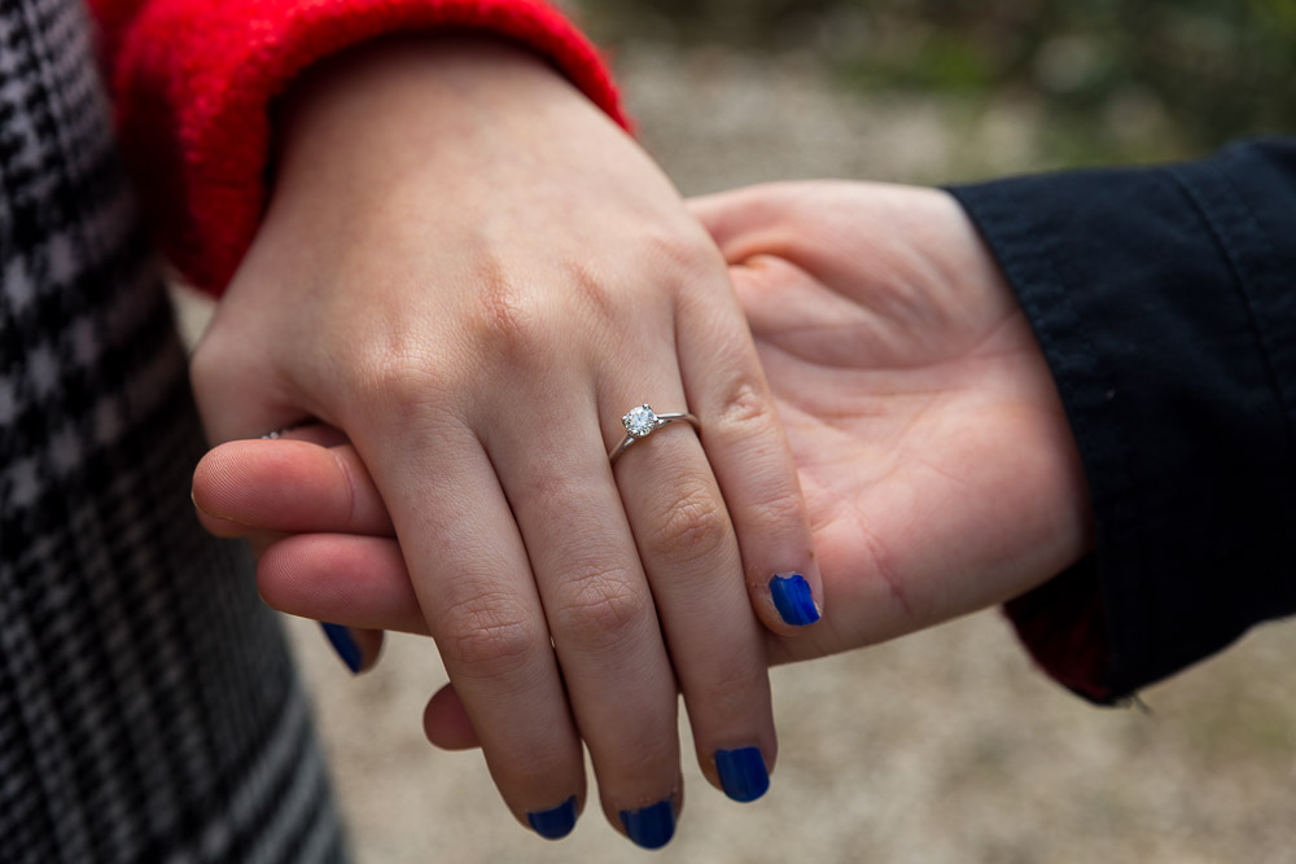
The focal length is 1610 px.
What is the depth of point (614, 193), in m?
0.303
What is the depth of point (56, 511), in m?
0.288
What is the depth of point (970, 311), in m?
0.344
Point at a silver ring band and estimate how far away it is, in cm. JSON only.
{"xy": [648, 426], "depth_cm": 28.5}
